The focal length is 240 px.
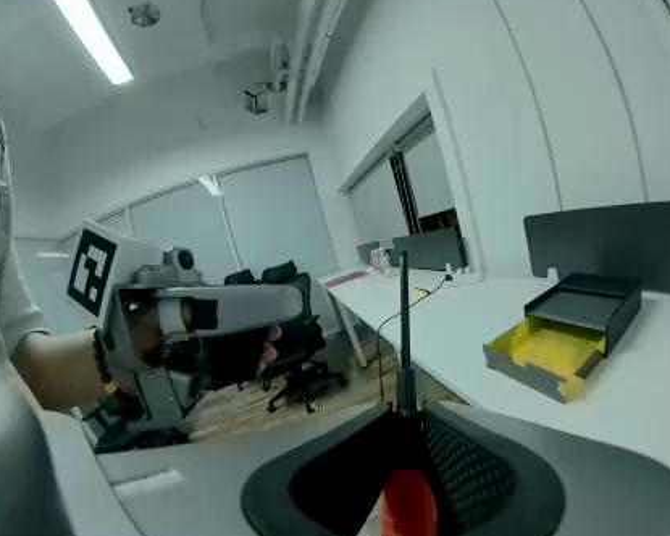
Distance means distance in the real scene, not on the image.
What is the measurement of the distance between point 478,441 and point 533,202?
3.362ft

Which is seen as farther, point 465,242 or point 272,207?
point 272,207

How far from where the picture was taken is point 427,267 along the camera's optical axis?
147.8cm

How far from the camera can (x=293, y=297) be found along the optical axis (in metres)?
0.183

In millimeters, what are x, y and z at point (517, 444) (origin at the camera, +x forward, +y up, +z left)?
(46, -52, -49)

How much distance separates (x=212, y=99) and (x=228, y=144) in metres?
0.720

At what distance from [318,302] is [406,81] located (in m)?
2.499

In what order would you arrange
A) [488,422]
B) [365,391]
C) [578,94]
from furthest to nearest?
[365,391], [578,94], [488,422]

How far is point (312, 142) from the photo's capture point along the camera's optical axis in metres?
3.133

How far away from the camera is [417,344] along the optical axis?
2.058 ft

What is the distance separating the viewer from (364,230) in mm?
3012

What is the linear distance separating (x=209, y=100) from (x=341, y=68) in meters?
1.858

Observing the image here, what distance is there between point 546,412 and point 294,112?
356.8 centimetres

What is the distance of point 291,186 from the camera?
10.170 ft

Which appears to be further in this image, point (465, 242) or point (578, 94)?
point (465, 242)

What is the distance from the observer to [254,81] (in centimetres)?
295.6

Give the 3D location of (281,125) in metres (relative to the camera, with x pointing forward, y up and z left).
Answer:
(3.063, 1.843, 0.765)

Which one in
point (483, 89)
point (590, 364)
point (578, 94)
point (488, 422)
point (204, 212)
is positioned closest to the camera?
point (488, 422)

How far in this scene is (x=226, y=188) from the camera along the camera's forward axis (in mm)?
2969

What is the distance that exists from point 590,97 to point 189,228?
11.498 feet

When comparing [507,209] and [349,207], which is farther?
[349,207]

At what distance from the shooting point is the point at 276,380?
7.739 ft

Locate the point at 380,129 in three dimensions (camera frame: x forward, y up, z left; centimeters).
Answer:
(175.0, 107.4, -30.1)
